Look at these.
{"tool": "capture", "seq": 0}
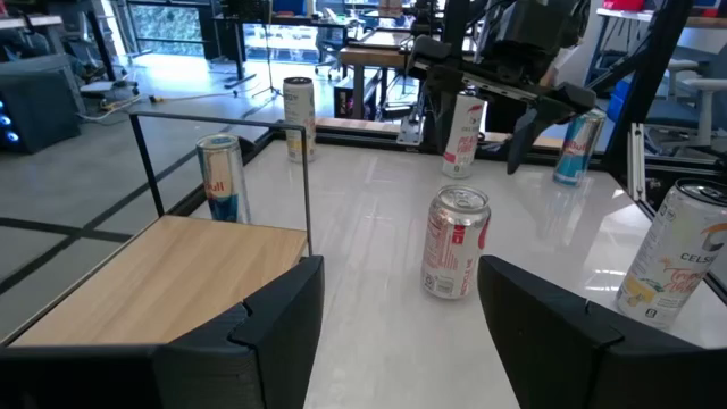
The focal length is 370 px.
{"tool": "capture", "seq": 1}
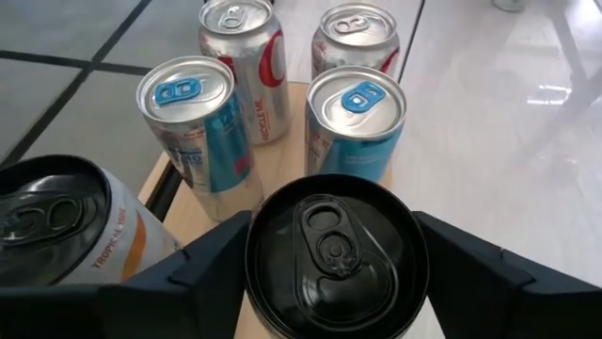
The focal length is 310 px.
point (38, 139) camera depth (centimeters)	137.1
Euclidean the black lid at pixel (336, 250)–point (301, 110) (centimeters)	26.6
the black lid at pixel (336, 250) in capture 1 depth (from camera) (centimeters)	9.1
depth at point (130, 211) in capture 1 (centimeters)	11.3
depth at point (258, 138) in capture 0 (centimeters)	78.4
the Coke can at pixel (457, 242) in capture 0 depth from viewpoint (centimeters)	37.7
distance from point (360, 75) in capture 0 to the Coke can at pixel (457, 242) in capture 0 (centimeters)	175.5
